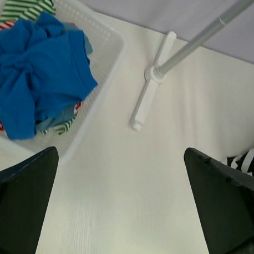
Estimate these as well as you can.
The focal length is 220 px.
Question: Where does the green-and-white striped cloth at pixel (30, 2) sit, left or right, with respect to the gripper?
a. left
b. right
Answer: a. left

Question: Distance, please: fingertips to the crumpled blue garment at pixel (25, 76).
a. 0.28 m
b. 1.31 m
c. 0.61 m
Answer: a. 0.28 m

